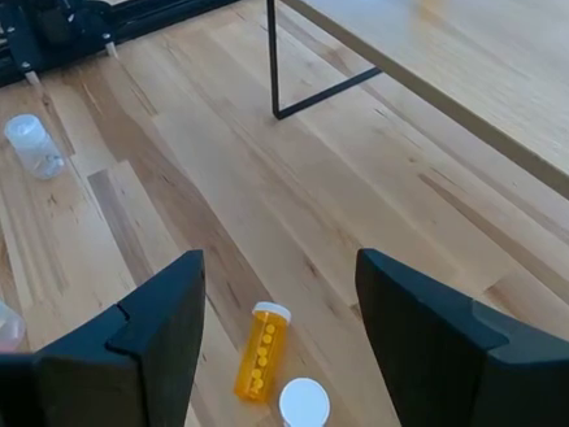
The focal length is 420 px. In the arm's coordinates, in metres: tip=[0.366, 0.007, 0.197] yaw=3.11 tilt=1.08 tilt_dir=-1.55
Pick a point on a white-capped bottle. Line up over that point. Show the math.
White-capped bottle: at (304, 405)
Spot straight below the gripper: (299, 415)
Error right in the image ~ 0.003 m
Error up in the image ~ 0.005 m
Image right, in the arm's axes = (cos(yaw), sin(yaw)) = (cos(3.11), sin(3.11)) = (-1.000, 0.032)
Image up, in the arm's axes = (-sin(yaw), cos(yaw)) = (-0.032, -1.000)
Move = error right * image right + error up * image up = 0.003 * (-1.000, 0.032) + 0.005 * (-0.032, -1.000) = (-0.003, -0.005) m
Target = tip + move = (0.366, 0.007) + (-0.003, -0.005) = (0.363, 0.002) m
Distance to move = sqrt((-0.003)**2 + (-0.005)**2) = 0.006 m
Already lined up (within 0.02 m)? 0.006 < 0.02, so yes
